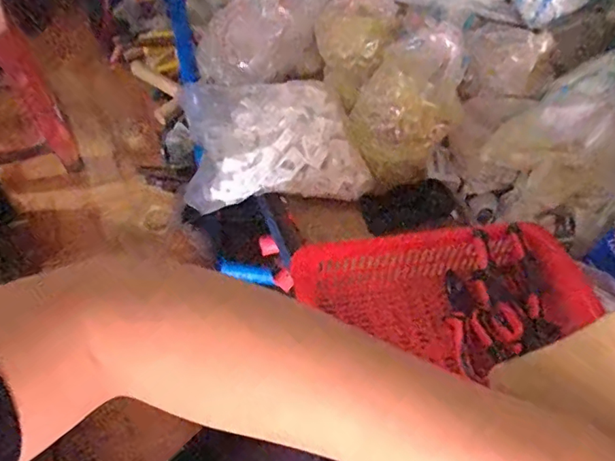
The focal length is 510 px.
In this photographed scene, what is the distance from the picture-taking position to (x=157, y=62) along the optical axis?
1629mm

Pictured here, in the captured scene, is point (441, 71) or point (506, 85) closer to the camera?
point (441, 71)

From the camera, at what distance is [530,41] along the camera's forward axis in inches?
23.72

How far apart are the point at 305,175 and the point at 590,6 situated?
414 millimetres

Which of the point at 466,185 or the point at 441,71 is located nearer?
the point at 441,71

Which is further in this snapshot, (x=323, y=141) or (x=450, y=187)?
(x=450, y=187)

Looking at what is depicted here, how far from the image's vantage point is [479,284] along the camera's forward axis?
54.3 centimetres

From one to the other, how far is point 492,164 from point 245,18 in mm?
383

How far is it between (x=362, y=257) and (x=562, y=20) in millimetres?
410

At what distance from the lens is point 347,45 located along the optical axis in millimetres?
651

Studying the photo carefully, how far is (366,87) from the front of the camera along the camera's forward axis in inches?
25.03

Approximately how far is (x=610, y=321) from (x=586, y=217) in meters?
0.274

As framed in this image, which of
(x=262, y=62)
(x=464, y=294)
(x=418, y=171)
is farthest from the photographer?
(x=262, y=62)

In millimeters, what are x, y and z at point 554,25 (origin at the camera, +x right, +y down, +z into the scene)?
(311, -257, 653)

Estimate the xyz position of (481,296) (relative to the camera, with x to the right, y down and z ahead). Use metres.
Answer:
(0.185, 0.071, 0.543)

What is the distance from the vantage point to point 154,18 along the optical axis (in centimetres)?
158.7

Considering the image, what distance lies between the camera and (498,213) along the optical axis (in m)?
0.580

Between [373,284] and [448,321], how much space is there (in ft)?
0.284

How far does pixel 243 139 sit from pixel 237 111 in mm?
39

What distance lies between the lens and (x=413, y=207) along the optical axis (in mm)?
646

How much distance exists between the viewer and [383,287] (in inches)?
21.71

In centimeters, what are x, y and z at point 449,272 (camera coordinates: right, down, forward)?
(15.5, 4.6, 55.9)

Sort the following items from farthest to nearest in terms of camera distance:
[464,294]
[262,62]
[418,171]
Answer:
1. [262,62]
2. [418,171]
3. [464,294]
